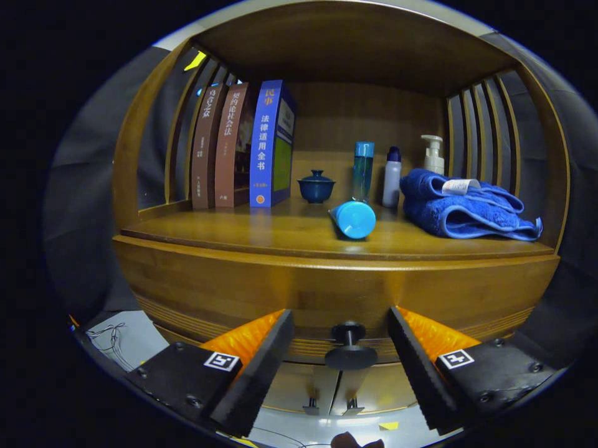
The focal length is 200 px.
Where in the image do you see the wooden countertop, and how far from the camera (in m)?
(273,233), 0.184 m

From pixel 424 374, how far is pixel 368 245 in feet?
0.376

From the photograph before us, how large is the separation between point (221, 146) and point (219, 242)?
0.238 meters

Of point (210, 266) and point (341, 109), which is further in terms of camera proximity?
point (341, 109)

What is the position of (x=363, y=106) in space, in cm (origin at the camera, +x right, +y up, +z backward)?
(14.0, 33.9, -40.7)

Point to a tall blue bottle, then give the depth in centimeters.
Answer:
[363, 168], 36.1 centimeters

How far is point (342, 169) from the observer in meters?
0.457

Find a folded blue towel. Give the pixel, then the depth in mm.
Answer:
(466,208), 153 mm

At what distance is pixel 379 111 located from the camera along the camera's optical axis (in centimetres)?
40.4

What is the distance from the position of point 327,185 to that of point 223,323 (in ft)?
0.991

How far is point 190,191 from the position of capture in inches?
12.56

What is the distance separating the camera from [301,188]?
14.74 inches

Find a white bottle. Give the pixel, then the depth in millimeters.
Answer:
[392, 177], 360 millimeters

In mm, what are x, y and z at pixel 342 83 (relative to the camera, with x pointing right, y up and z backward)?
(87, 419, -398)

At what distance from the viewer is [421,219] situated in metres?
0.210

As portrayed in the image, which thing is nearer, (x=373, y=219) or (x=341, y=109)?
(x=373, y=219)

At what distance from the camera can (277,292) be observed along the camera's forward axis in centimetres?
13.7

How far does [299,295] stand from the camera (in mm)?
135

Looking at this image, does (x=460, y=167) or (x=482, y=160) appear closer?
(x=482, y=160)

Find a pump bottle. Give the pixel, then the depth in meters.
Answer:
[433, 154], 0.331 meters

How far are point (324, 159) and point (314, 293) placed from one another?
1.315 feet

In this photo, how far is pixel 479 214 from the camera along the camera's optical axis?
0.494 ft

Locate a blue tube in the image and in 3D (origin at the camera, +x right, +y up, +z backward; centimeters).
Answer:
(352, 219), at (4.3, 0.4, -15.9)
